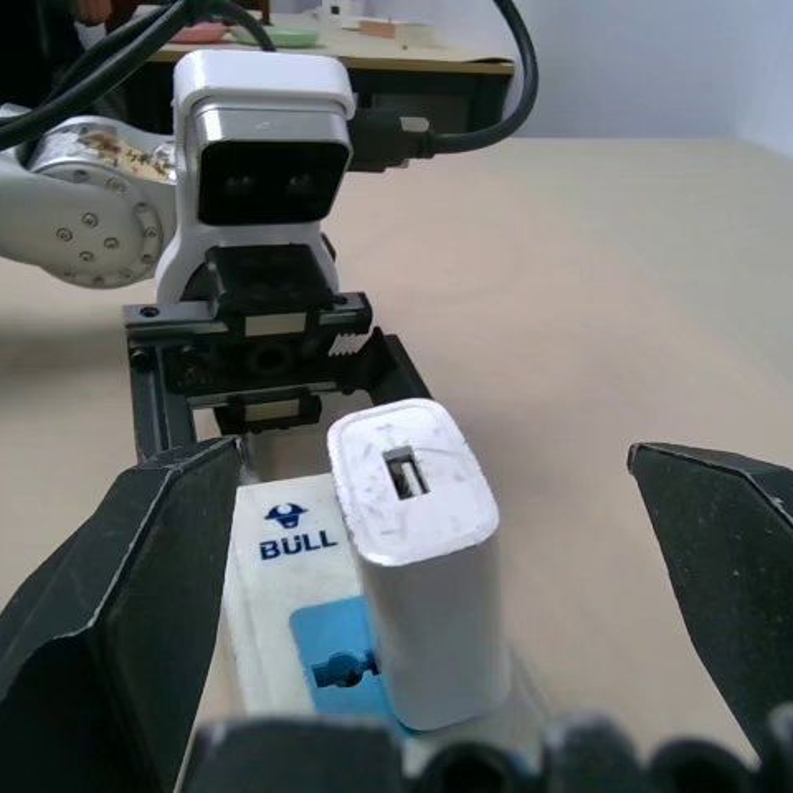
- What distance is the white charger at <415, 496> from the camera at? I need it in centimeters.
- I'd say 10.8 cm.
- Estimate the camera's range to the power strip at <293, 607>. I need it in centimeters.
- Depth: 14.3 cm.
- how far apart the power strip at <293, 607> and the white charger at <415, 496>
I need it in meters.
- Looks like 0.053 m.
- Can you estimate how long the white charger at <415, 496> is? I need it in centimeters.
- Looks like 6.0 cm.
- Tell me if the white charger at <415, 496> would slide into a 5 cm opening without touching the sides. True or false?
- True
